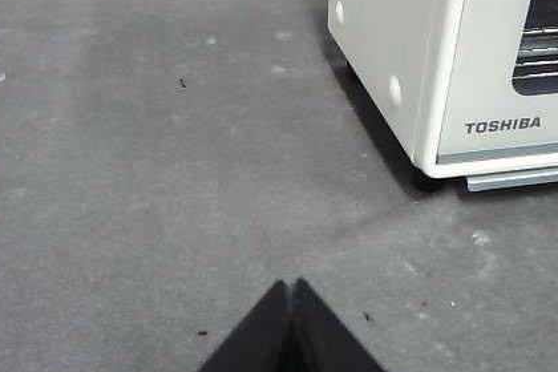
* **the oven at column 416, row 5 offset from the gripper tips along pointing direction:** 0.198 m
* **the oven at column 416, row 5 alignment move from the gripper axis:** 0.060 m to the right / 0.034 m up
